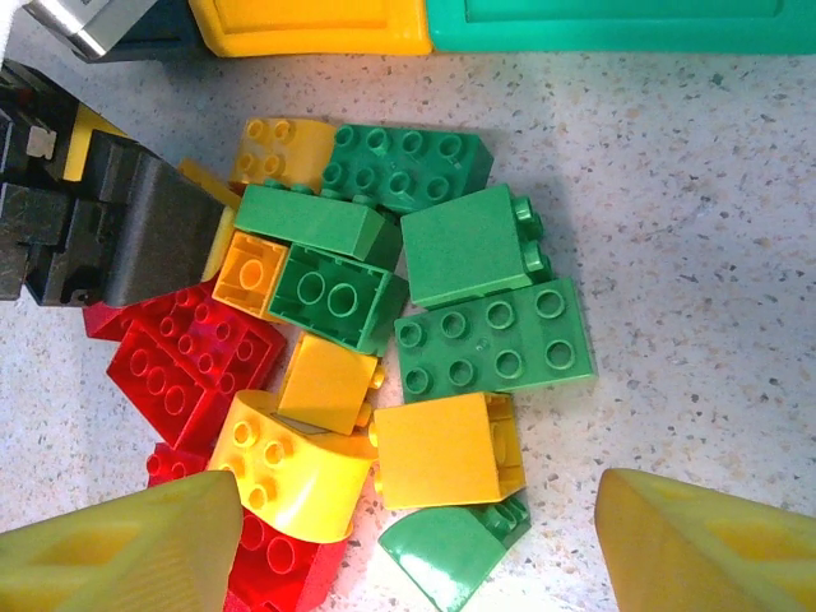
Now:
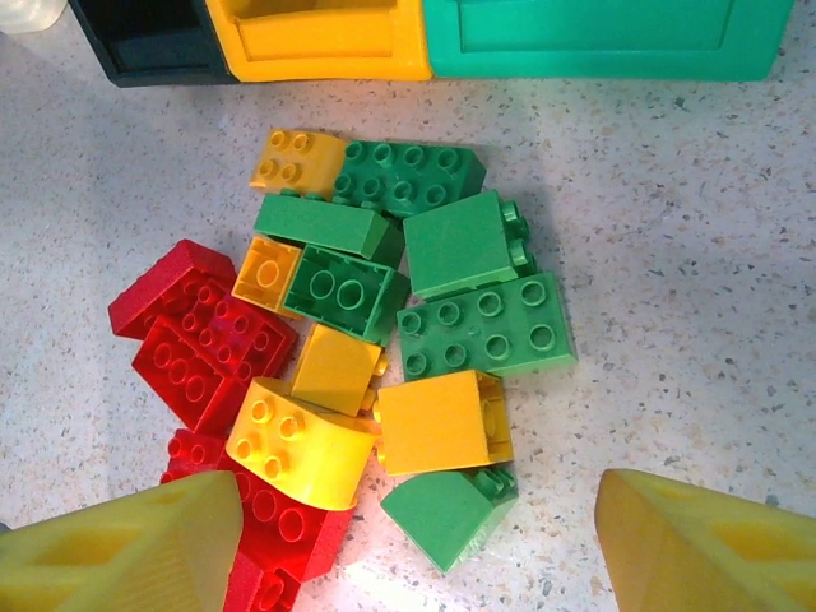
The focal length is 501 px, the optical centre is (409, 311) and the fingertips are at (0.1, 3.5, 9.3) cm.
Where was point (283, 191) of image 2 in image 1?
[266, 182]
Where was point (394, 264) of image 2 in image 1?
[391, 265]
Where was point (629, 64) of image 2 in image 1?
[658, 35]
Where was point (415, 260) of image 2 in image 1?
[414, 264]
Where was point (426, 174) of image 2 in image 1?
[426, 163]
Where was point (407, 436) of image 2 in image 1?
[407, 465]
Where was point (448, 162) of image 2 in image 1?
[451, 150]
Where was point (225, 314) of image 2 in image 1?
[205, 318]
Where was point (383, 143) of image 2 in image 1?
[377, 127]
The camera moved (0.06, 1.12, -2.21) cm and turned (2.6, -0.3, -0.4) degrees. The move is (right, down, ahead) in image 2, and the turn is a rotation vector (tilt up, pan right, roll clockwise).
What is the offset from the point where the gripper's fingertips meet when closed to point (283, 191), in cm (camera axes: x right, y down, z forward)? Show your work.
Match in image 1: (266, 182)
Lens distortion: small
Without the rotation = (266, 182) rotated by (-2.6, 0.3, 0.4) degrees = (271, 205)
Shift in y = 205 - 191 = 14 px
Pixels from centre = 205 - 311 = -106 px
Depth = (focal length · move down - pixels from centre · move ahead) / shift = (501 · 1.12 - (-106) · (-2.21)) / 14 = (561.12 - 234.26) / 14 = 326.86 / 14 = 23.3 cm
Right of the camera = (x - centre x) · depth / focal length = (283 - 409) · 23.3 / 501 = -5.9 cm
Down from the camera = (y - centre y) · depth / focal length = (191 - 311) · 23.3 / 501 = -5.6 cm
From the fingertips = (right, down, depth) - fingertips = (-5.9, -5.6, 23.3) - (0.1, 3.5, 9.3) = (-6.0, -9.1, 14.0) cm
Between the fingers? no
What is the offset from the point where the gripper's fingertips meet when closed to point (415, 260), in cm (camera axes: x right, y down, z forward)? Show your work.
Match in image 1: (414, 264)
Lens distortion: small
Without the rotation = (414, 264) rotated by (-2.6, 0.3, 0.4) degrees = (417, 287)
Shift in y = 287 - 260 = 27 px
Pixels from centre = 287 - 311 = -24 px
Depth = (focal length · move down - pixels from centre · move ahead) / shift = (501 · 1.12 - (-24) · (-2.21)) / 27 = (561.12 - 53.04) / 27 = 508.08 / 27 = 18.8 cm
Right of the camera = (x - centre x) · depth / focal length = (415 - 409) · 18.8 / 501 = 0.2 cm
Down from the camera = (y - centre y) · depth / focal length = (260 - 311) · 18.8 / 501 = -1.9 cm
From the fingertips = (right, down, depth) - fingertips = (0.2, -1.9, 18.8) - (0.1, 3.5, 9.3) = (0.1, -5.4, 9.5) cm
Between the fingers? no
